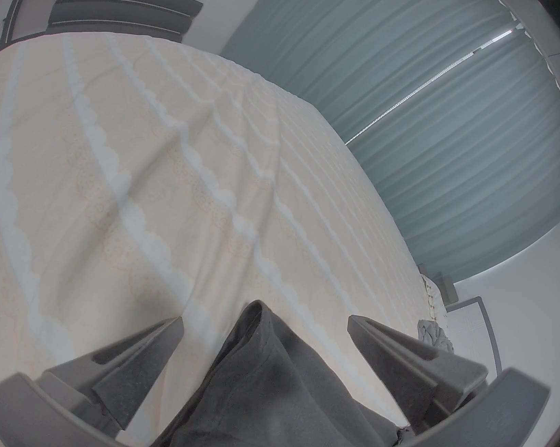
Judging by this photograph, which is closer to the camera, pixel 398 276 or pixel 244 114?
pixel 244 114

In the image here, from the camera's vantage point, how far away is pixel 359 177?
31.36 inches

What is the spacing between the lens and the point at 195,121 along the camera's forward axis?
16.8 cm

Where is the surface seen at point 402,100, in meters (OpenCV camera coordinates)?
(0.914, -0.911, 1.023)

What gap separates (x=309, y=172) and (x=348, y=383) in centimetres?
32.5

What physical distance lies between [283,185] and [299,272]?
0.116 m

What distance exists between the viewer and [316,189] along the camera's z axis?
306 mm

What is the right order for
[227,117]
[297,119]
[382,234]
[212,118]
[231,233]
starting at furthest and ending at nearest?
[382,234] > [297,119] > [227,117] > [212,118] > [231,233]

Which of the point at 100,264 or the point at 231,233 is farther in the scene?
the point at 231,233

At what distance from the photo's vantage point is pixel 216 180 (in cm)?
15.1

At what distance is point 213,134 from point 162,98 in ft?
0.250

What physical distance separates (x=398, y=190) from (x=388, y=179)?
0.395 ft

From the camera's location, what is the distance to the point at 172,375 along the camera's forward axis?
6.5cm

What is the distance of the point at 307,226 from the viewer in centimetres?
22.8

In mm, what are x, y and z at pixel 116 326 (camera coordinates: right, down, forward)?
(-81, 51, 58)

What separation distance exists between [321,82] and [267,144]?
1.453 metres

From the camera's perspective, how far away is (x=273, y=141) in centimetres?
27.2

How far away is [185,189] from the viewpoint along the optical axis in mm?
125

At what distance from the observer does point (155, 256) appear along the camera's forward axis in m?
0.090

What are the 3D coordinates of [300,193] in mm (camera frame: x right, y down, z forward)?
(29, -43, 254)

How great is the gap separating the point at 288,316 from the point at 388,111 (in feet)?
5.132

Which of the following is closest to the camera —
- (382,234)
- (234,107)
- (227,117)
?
(227,117)

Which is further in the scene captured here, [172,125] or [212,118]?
[212,118]
